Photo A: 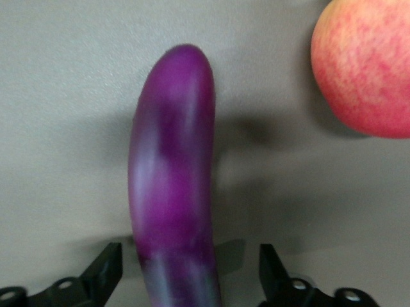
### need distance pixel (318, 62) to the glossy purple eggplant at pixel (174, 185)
8.4 centimeters

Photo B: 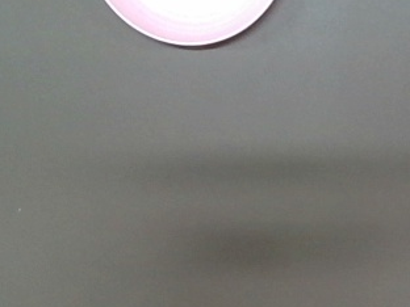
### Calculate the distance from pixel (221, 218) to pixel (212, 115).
11.4 centimeters

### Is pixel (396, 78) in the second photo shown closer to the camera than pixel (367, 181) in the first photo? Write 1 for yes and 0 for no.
0

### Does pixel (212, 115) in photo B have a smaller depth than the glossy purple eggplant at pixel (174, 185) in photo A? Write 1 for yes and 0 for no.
0

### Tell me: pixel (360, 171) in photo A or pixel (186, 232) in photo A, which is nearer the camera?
Pixel (186, 232) in photo A

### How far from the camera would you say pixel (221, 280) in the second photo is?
58.0 centimeters

